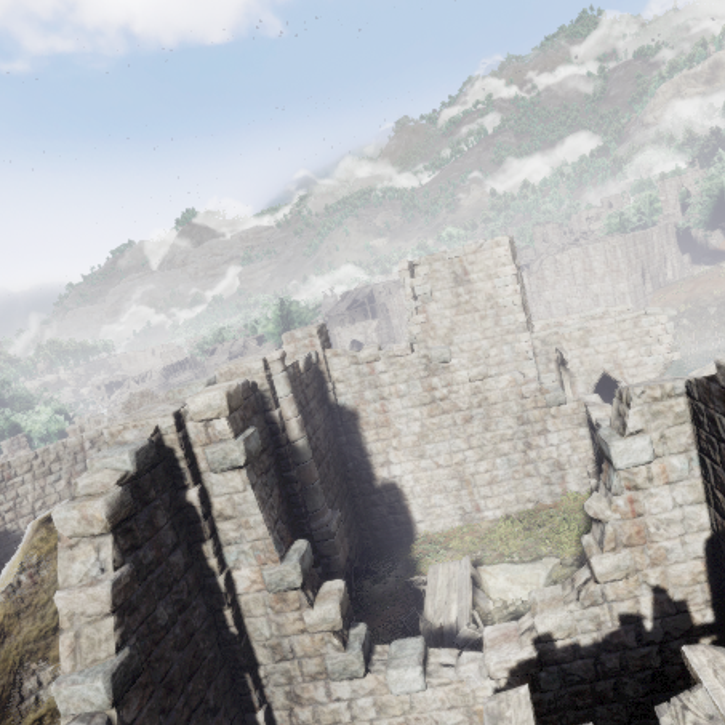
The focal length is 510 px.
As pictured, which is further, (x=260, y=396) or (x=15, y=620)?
(x=15, y=620)

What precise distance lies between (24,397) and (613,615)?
76158mm

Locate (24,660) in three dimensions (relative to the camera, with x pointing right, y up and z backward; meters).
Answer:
(-8.39, -7.47, -14.54)

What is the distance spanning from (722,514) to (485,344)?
14816 mm

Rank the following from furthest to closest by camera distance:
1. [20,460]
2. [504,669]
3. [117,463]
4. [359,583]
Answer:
[20,460] → [359,583] → [504,669] → [117,463]

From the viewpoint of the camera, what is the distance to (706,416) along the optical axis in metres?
7.30

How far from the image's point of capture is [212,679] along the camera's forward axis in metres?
9.34

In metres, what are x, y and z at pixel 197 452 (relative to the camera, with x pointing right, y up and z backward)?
(-2.85, -1.56, -9.63)

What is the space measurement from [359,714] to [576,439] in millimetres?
11305

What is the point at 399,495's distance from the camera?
19.0 m

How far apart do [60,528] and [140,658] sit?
83.3 inches

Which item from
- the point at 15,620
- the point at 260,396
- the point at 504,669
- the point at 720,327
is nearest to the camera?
the point at 504,669

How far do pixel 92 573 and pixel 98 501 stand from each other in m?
0.97

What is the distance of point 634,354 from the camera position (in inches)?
832

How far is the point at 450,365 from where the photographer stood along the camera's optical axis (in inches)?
697

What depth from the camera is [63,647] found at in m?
7.48

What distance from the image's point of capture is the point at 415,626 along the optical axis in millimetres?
14362

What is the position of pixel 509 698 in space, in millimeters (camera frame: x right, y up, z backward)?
(1162, -2590, -4010)

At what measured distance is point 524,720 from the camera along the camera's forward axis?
3772 millimetres

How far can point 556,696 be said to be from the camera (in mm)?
9220

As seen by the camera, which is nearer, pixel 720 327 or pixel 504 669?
pixel 504 669

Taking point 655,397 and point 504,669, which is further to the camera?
point 504,669

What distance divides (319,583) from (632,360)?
1724 centimetres
